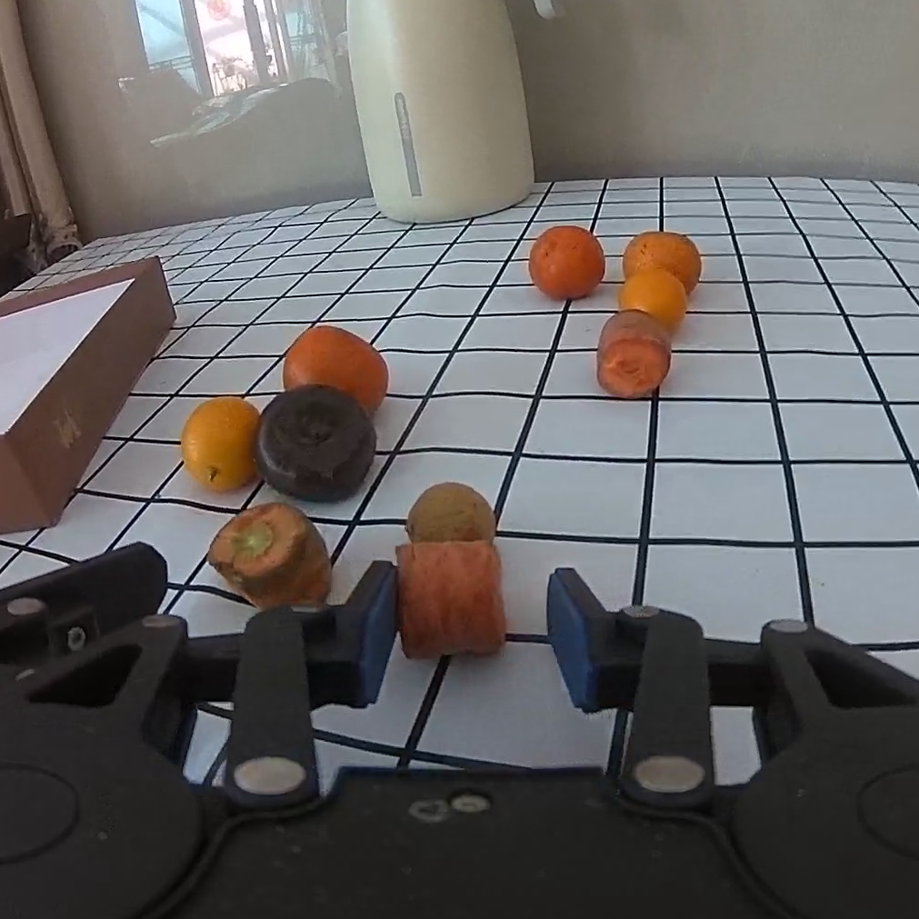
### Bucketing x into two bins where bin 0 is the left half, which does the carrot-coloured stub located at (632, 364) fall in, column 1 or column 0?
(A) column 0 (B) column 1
(B) column 1

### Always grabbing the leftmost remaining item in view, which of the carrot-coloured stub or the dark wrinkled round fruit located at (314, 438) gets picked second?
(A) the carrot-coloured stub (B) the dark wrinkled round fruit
(A) the carrot-coloured stub

